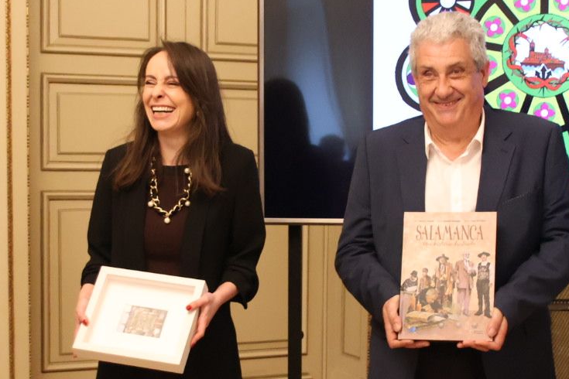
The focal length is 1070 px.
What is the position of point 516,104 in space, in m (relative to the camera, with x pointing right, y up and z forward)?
(0.68, 0.25, 3.16)

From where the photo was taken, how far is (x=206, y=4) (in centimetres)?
509

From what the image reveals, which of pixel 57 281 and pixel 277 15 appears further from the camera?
pixel 57 281

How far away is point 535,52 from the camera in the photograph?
3159 millimetres

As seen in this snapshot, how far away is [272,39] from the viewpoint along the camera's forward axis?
3.25 meters

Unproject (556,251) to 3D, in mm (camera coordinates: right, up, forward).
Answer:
(607, -139, 2393)

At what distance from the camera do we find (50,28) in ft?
15.8

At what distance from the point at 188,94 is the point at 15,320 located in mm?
2197

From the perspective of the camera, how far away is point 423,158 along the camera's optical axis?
8.19ft

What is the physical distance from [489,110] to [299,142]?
856 millimetres

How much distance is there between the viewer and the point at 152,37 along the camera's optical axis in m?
5.00

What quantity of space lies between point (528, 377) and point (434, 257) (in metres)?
0.36

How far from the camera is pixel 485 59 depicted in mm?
2436

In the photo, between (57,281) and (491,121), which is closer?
(491,121)

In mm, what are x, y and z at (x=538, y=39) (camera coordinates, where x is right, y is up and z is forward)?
(739, 436, 3162)

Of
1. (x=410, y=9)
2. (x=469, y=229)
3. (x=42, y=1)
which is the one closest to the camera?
(x=469, y=229)

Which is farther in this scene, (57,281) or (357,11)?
(57,281)

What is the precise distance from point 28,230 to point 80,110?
0.66 metres

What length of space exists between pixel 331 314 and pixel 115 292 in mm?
2944

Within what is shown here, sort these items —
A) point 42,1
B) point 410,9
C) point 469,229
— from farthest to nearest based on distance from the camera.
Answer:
point 42,1, point 410,9, point 469,229

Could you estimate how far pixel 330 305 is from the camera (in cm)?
532

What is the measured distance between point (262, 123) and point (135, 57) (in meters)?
1.89

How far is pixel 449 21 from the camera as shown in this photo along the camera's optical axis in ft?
7.85
